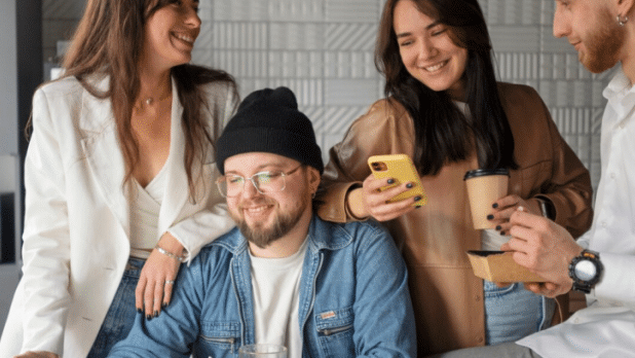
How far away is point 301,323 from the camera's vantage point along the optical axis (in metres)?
1.91

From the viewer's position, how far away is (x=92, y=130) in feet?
7.02

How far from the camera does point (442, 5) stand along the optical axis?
2.13m

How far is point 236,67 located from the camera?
4.10 meters

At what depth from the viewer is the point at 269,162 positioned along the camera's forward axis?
1.96 m

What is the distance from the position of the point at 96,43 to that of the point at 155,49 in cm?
16

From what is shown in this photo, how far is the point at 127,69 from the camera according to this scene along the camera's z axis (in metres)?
2.17

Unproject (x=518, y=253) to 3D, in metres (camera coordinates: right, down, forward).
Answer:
(0.40, 0.15, 1.68)

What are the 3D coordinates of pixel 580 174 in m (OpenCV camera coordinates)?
(0.76, -0.01, 2.45)

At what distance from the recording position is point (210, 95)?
7.60ft

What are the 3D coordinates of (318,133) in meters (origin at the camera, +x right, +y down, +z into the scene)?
(0.00, -0.23, 4.18)

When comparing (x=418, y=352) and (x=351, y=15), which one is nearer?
(x=418, y=352)

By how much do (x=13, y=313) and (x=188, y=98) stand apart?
75cm

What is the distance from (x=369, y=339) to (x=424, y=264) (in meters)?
0.42

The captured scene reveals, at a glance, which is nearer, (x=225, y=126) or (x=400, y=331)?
(x=400, y=331)

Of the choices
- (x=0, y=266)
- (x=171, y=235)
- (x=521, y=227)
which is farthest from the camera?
(x=0, y=266)

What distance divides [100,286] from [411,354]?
84 cm

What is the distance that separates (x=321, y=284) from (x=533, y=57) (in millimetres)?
2664

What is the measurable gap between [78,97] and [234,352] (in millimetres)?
802

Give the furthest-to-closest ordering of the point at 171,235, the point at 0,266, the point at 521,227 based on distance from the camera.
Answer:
the point at 0,266
the point at 171,235
the point at 521,227

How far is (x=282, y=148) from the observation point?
1.96 meters

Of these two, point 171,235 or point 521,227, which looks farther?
point 171,235

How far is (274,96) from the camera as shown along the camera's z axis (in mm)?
2080
